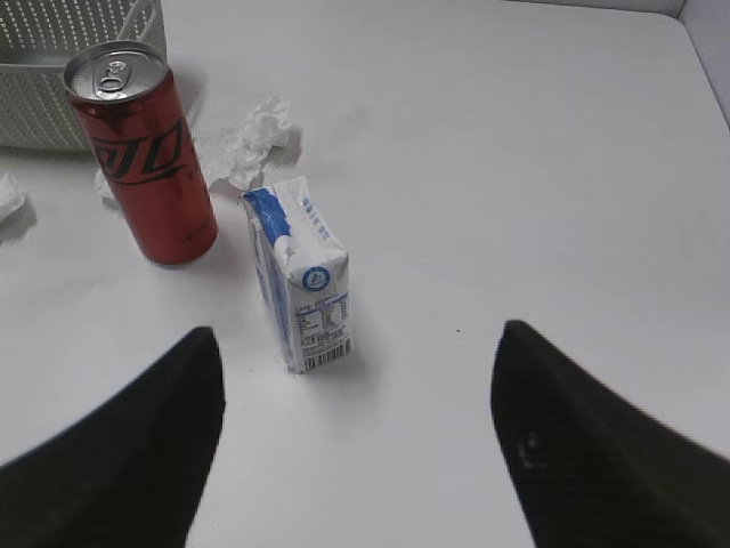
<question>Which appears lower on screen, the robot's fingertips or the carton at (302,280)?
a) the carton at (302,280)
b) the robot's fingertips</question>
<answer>b)</answer>
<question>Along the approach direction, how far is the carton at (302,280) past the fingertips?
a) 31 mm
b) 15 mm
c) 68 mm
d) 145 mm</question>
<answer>d)</answer>
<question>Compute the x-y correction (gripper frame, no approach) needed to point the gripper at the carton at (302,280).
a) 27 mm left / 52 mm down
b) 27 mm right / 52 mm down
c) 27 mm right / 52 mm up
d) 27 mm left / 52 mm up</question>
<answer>a)</answer>
